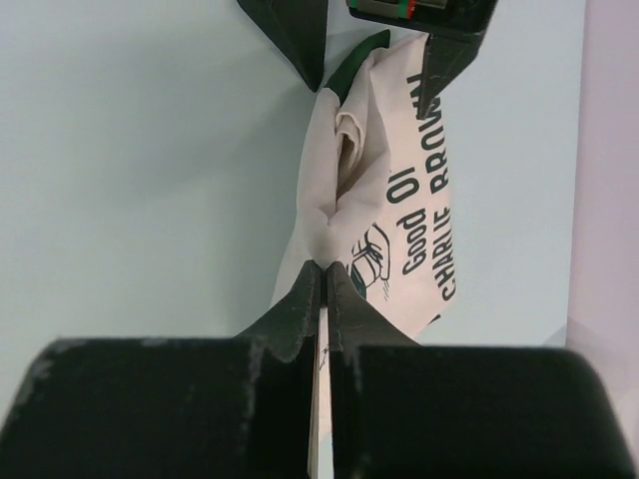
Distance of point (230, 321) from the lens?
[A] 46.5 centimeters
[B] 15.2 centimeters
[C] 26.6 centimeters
C
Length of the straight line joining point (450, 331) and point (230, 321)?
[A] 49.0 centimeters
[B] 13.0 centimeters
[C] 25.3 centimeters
C
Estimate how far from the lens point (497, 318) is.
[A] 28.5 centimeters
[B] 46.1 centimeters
B
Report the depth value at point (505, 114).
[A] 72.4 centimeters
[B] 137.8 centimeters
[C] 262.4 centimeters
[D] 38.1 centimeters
D
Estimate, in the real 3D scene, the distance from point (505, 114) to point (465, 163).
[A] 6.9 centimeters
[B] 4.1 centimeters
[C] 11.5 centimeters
A
